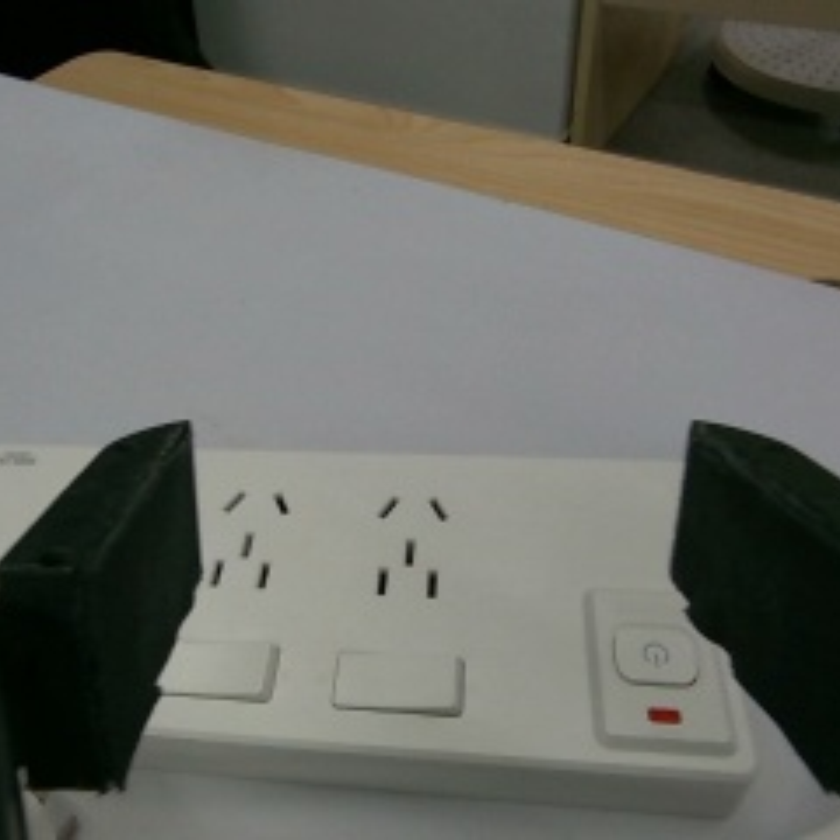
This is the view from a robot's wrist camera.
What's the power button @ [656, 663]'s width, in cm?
Around 1.3 centimetres across.
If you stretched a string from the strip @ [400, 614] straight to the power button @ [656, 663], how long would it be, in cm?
They're about 5.9 centimetres apart.
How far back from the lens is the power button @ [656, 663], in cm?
17.0 centimetres or so.
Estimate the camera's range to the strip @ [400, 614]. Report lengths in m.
I'd estimate 0.186 metres.
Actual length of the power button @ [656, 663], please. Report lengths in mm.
I'd say 18 millimetres.
